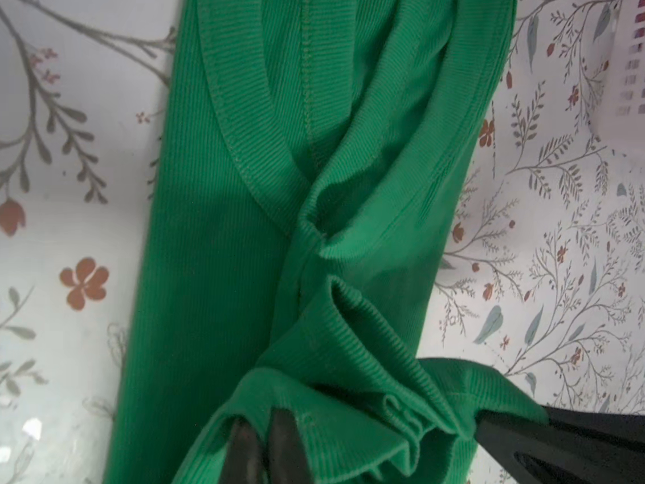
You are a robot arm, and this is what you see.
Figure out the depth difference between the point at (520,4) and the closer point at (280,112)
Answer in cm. 9.1 centimetres
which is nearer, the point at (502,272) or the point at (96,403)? the point at (96,403)
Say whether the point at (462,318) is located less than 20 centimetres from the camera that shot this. no
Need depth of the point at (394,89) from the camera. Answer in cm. 18.4 centimetres
